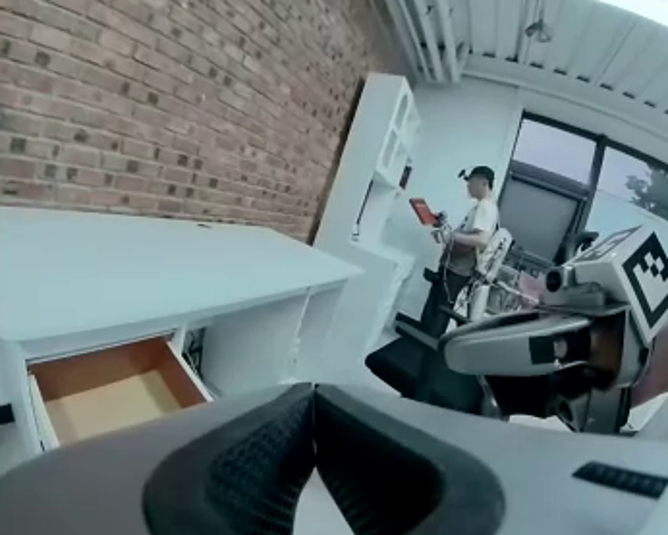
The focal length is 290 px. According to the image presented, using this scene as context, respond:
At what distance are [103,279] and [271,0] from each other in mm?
1302

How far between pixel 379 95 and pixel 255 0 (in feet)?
3.730

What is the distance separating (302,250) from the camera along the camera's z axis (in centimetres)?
132.1

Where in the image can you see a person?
(470,236)

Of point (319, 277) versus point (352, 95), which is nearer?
point (319, 277)

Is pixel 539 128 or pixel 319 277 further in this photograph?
pixel 539 128

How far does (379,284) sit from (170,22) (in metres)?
1.741

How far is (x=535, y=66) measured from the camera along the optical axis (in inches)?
94.83

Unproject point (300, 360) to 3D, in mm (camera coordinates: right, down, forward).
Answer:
(-166, 469, 1438)

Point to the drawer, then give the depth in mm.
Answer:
(114, 389), 498 mm

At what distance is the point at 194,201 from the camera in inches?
43.26

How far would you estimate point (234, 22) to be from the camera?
875 mm

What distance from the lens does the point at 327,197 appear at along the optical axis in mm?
2128

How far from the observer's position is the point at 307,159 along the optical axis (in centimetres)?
171.9

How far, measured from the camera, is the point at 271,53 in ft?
3.624

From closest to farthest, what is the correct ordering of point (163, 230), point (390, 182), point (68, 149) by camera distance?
1. point (68, 149)
2. point (163, 230)
3. point (390, 182)

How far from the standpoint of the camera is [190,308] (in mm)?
490

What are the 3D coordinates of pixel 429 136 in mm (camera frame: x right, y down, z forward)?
(1082, -1447, 2993)

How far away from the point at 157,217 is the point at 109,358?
2.220 feet
